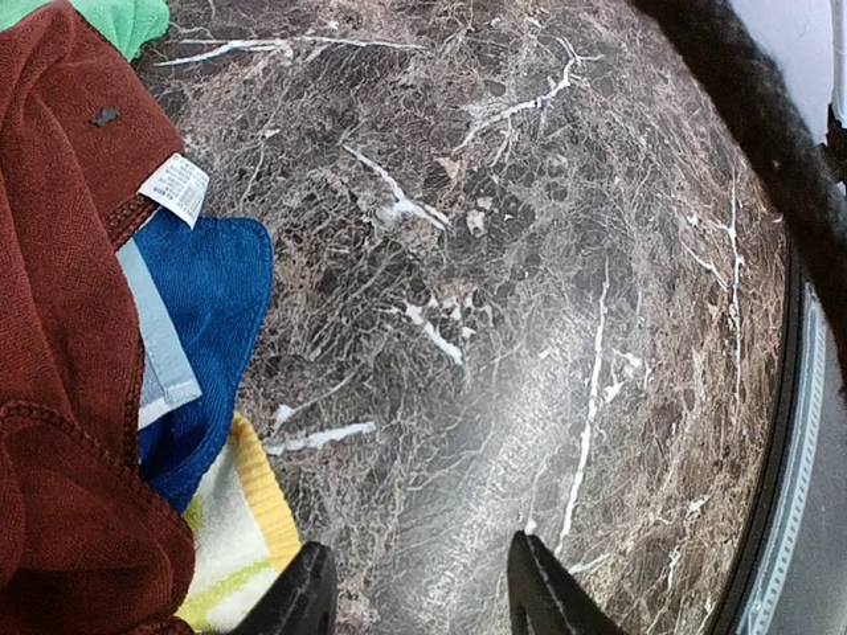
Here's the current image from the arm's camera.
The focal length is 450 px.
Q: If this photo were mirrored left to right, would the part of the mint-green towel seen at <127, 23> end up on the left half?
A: no
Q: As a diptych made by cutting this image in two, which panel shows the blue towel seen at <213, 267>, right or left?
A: left
